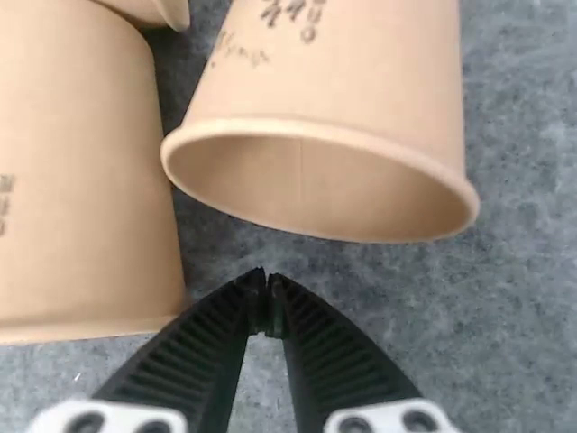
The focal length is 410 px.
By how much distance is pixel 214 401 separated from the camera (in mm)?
81

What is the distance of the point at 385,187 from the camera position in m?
0.128

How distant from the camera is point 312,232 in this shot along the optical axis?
0.131m

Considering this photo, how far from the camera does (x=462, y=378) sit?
0.126 m

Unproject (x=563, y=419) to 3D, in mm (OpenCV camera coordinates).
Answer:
(81, 62, 122)

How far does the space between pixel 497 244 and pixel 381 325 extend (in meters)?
0.044

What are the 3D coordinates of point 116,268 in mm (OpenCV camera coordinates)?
(-45, 13, 102)

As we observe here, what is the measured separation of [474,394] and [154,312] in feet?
0.323

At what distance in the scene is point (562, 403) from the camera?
0.123 metres

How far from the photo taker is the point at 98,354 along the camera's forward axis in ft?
0.457

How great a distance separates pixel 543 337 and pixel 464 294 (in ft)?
0.086

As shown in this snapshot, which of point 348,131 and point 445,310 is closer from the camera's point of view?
point 348,131

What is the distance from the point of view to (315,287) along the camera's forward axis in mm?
134

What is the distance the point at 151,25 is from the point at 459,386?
0.155m

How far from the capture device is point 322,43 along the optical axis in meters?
0.071

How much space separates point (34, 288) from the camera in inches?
3.49

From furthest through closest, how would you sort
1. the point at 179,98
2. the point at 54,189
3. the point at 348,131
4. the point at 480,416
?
the point at 179,98 > the point at 480,416 > the point at 54,189 > the point at 348,131

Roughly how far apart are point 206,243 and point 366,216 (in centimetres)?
5.5

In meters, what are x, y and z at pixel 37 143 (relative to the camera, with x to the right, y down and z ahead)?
(-0.062, -0.017, 0.097)

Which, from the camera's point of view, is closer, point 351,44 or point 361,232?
point 351,44

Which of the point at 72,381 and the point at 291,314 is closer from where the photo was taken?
the point at 291,314

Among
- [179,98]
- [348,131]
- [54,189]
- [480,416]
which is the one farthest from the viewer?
[179,98]

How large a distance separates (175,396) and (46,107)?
7.5cm
